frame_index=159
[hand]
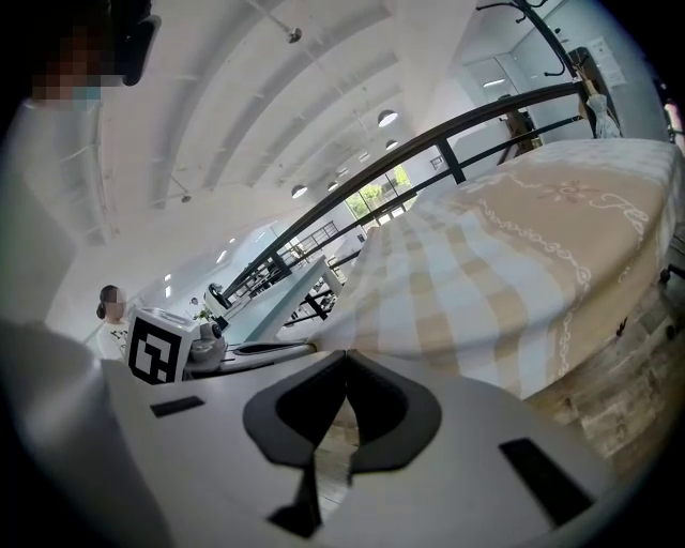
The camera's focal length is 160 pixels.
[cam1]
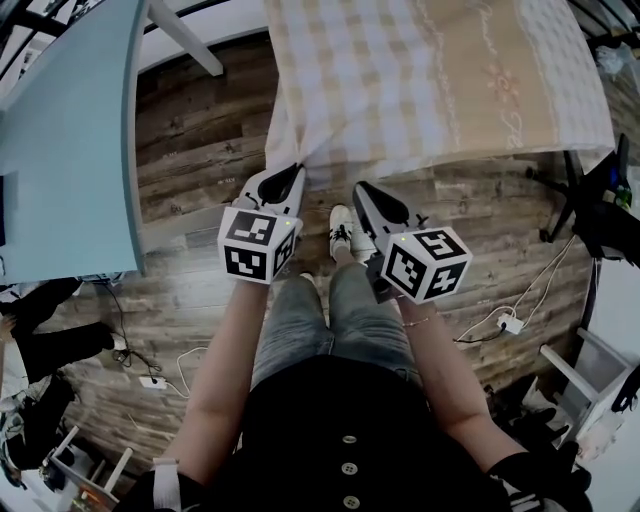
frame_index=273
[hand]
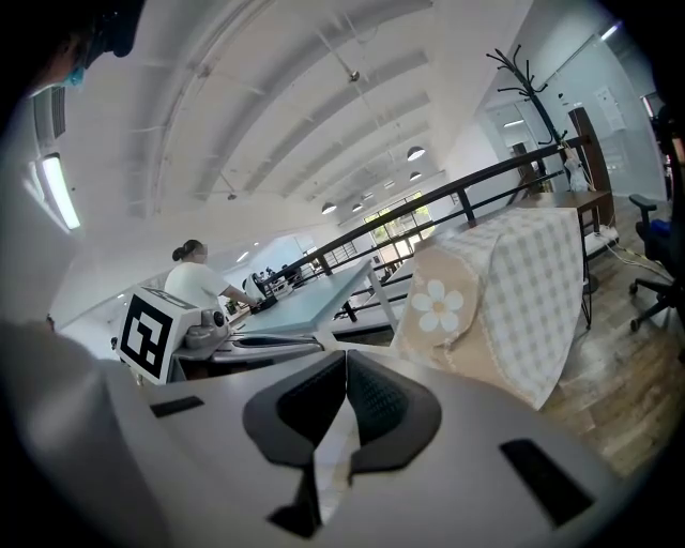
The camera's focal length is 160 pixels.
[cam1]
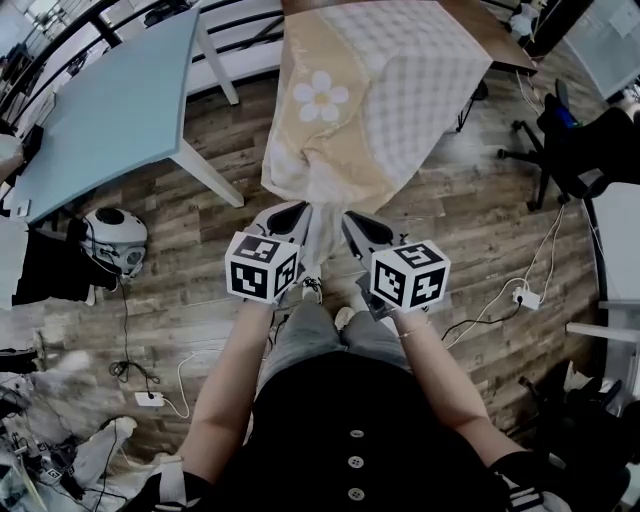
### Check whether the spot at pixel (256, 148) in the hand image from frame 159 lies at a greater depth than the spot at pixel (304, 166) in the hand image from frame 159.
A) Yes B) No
B) No

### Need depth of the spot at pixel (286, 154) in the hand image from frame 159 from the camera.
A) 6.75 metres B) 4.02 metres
B) 4.02 metres

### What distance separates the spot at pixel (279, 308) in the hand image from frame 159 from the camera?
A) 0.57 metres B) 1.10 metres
A) 0.57 metres

